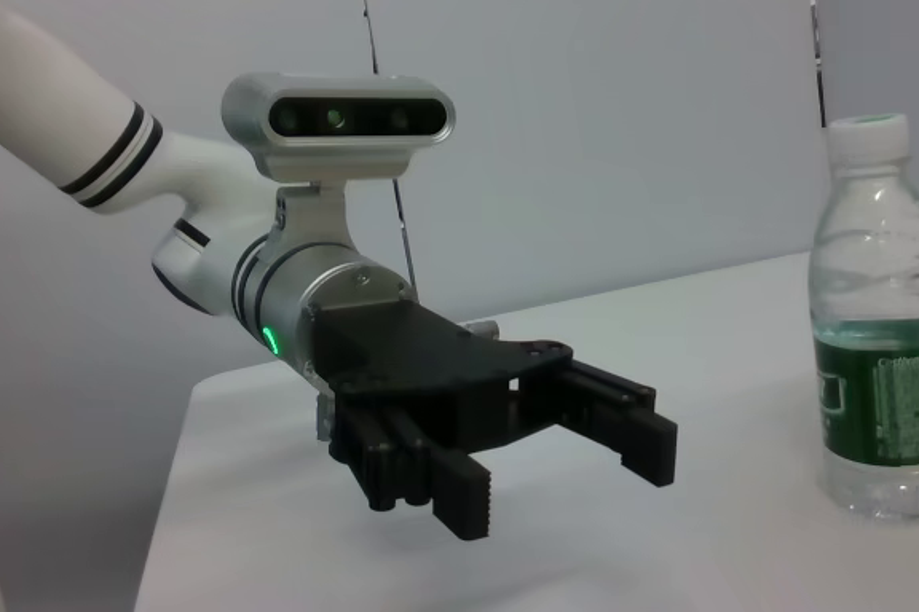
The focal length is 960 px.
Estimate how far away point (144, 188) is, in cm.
48.7
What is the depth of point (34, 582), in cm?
83.7
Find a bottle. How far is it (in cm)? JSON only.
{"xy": [884, 327], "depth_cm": 41.1}
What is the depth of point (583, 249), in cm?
87.8
